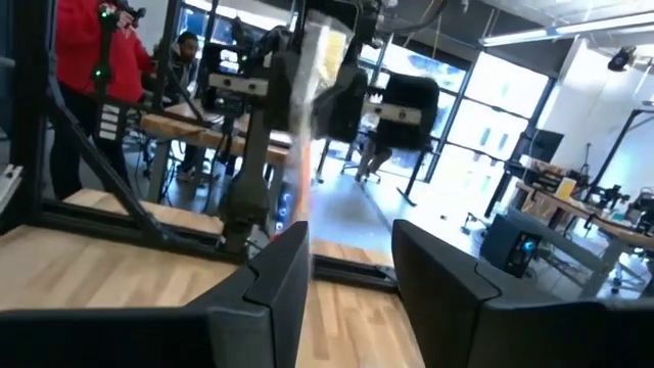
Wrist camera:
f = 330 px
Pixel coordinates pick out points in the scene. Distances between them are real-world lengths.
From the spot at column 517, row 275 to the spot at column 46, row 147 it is 353 cm.
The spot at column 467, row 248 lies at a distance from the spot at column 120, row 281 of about 340 cm.
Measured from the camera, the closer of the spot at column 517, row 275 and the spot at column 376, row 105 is the spot at column 376, row 105.
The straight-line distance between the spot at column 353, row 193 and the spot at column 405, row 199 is 80 cm.
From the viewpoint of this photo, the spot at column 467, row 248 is 337 cm away.
